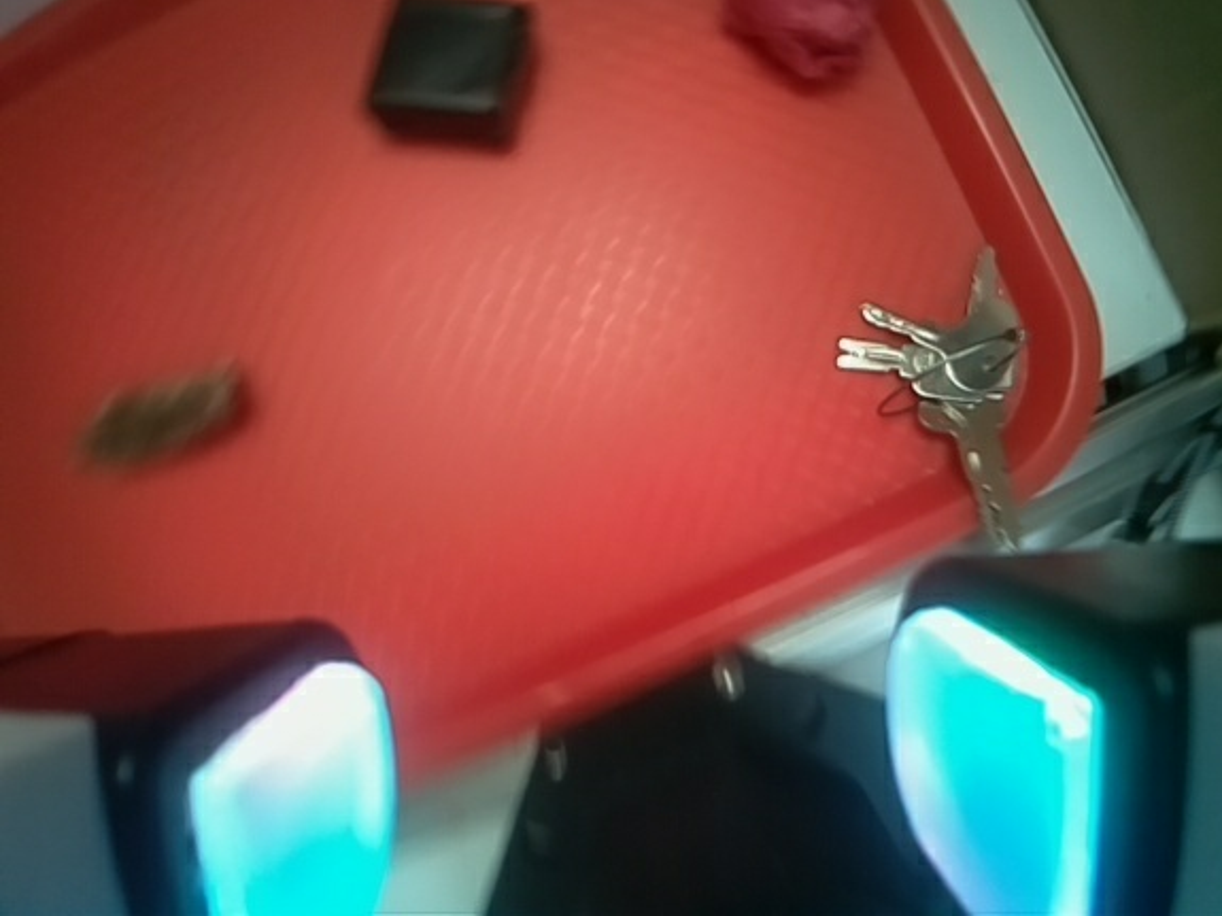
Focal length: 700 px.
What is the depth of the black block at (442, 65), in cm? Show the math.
True size ≈ 4.8 cm
Edge pixels: (380, 59), (528, 75)
Apparent size = √((528 − 380)² + (75 − 59)²) = 149 px
Distance = focal length × true size ÷ apparent size = 700 × 4.8 ÷ 149 = 22.6 cm
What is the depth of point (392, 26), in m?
0.22
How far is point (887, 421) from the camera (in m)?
0.24
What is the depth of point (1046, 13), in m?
0.24
